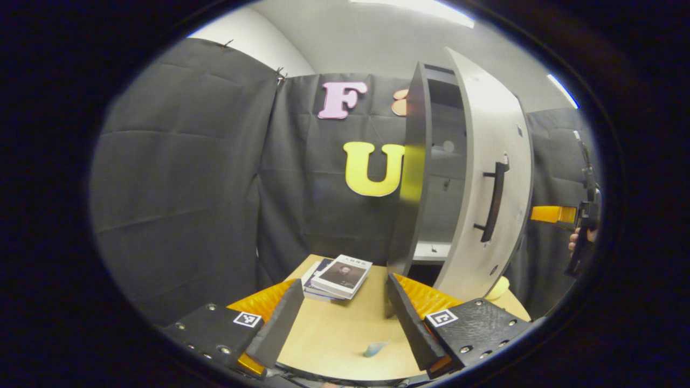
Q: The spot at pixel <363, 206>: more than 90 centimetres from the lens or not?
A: no
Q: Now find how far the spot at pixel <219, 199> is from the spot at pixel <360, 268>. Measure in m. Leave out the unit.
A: 0.501
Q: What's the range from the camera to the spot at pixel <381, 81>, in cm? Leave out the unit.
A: 41.6
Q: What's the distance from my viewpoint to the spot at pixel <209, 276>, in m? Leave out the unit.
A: 0.427
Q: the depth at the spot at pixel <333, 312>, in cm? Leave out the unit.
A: 24.8
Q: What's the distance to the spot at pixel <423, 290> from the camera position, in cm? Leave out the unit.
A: 9.4
